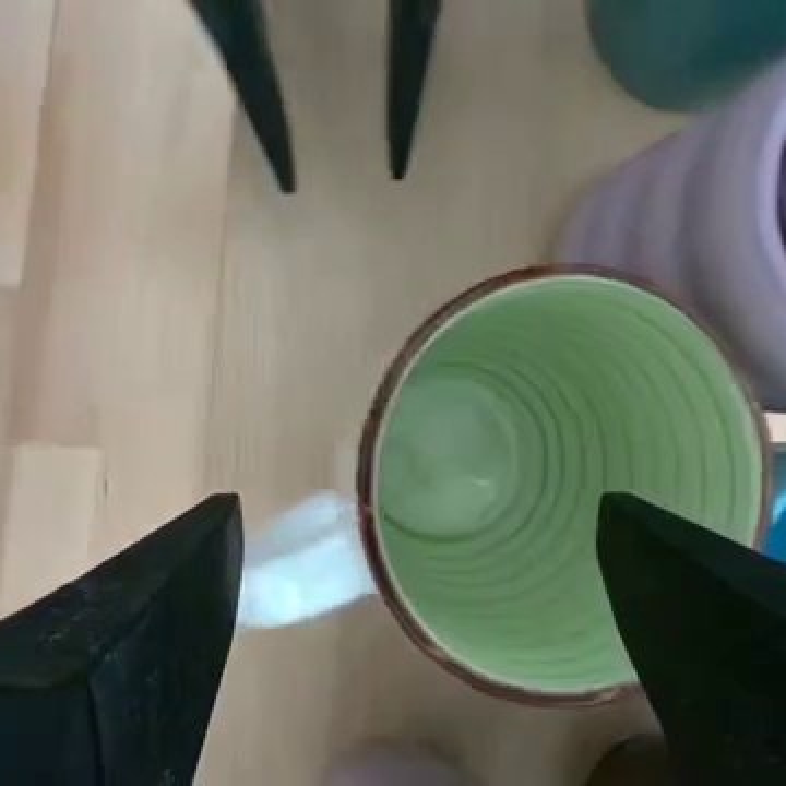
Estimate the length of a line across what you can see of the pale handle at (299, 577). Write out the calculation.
Real size ≈ 3.6 cm
Edge pixels: (284, 513), (310, 619)
Size in pixels = √((310 − 284)² + (619 − 513)²) = 109 px
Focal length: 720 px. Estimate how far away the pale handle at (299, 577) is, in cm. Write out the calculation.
Depth = focal length × real size ÷ size in pixels = 720 × 3.6 ÷ 109 = 23.8 cm
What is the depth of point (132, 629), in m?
0.07
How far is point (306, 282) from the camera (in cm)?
23.9
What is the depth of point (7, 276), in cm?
36.1
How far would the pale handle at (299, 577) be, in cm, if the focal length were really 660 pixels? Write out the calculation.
Depth = focal length × real size ÷ size in pixels = 660 × 3.6 ÷ 109 = 21.8 cm
